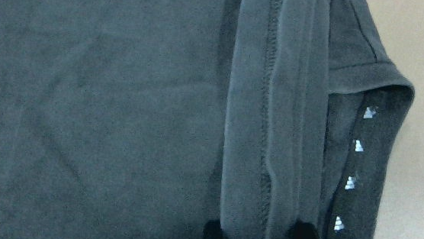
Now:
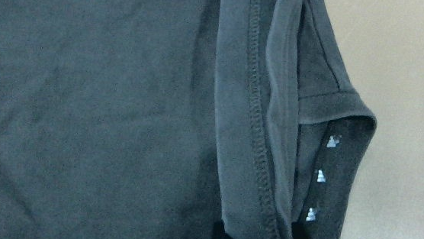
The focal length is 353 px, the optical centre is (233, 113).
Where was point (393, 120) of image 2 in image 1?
out of view
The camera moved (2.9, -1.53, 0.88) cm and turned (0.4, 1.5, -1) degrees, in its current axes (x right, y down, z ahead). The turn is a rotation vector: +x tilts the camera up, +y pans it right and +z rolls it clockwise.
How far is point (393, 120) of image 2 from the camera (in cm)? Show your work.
In image 1: out of view, so can't triangulate
Depth by eye ≈ 21.2 cm
